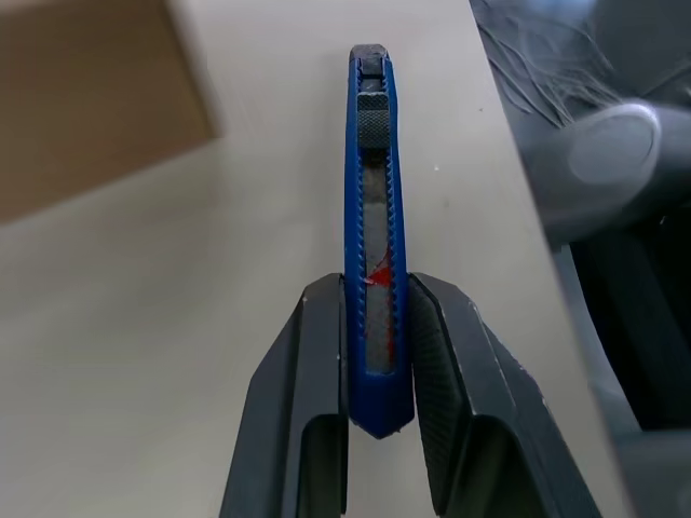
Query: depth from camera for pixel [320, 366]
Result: 0.07 metres.
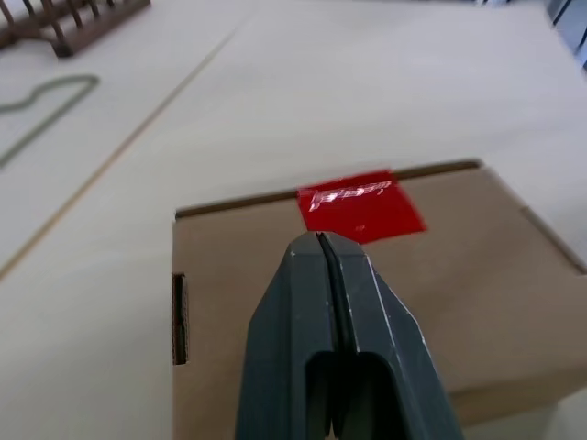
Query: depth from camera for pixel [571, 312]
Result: 0.10 metres.
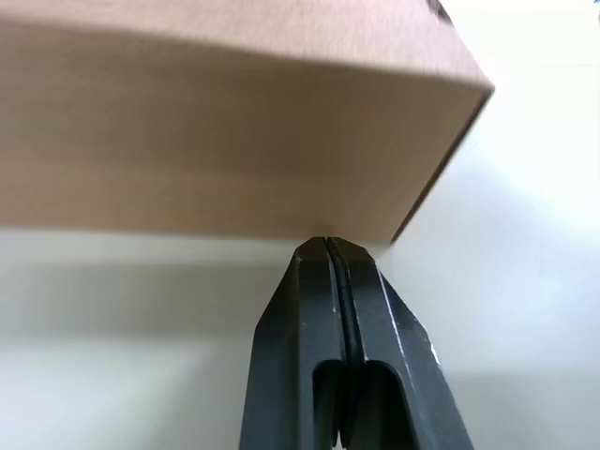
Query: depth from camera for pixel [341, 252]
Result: 0.08 metres.
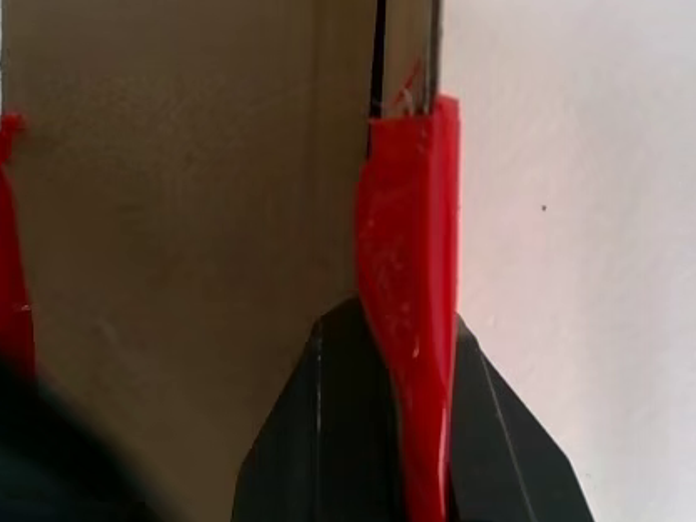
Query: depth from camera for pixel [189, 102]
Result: 0.11 metres.
